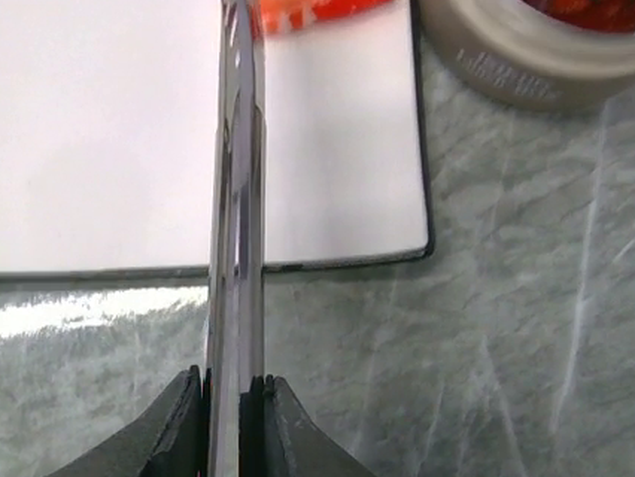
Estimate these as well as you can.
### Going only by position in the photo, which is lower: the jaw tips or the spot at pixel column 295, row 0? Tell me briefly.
In the photo, the jaw tips appear lower than the spot at pixel column 295, row 0.

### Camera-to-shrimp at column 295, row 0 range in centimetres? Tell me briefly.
Approximately 23.9 cm.

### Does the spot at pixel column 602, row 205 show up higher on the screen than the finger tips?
Yes.

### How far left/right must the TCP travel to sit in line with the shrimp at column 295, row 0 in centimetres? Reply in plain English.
Roughly 1.9 cm to the right for the shrimp at column 295, row 0.

